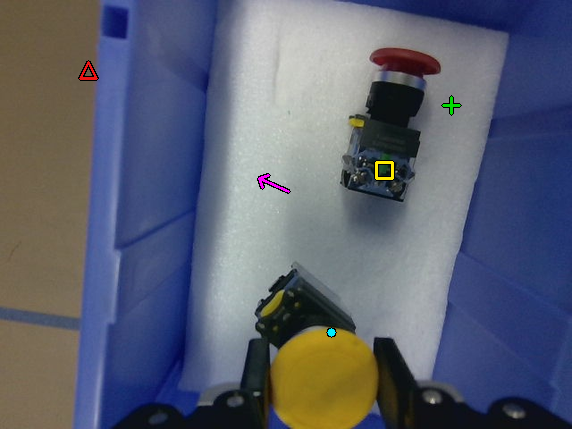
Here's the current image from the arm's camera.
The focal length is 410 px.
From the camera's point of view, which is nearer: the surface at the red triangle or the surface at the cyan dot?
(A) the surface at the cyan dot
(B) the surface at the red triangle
A

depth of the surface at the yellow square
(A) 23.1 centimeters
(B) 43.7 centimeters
A

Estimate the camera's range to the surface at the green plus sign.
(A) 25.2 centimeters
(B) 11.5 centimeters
A

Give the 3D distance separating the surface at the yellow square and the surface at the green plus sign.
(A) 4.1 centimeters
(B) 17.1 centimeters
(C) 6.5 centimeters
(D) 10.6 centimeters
C

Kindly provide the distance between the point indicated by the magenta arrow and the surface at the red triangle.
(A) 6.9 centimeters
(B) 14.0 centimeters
B

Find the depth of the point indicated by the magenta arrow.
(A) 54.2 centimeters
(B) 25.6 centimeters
B

